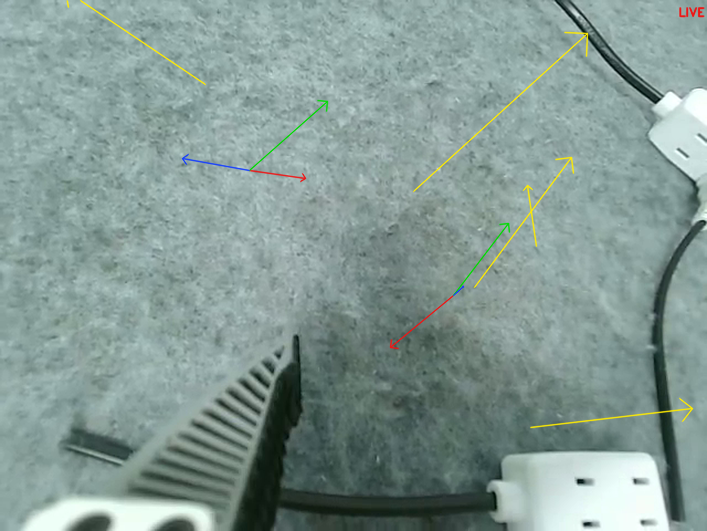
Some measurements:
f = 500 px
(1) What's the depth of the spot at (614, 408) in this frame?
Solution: 189mm
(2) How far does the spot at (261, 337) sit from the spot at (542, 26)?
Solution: 225mm
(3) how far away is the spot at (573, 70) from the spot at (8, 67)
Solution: 253mm
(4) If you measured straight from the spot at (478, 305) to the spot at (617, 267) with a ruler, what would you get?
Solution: 71mm
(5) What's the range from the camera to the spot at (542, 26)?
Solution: 266mm
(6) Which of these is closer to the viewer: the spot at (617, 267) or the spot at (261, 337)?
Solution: The spot at (261, 337)
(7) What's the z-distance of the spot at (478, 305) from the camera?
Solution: 191mm
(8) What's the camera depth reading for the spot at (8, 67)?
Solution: 177mm
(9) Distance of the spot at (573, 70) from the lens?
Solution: 258mm
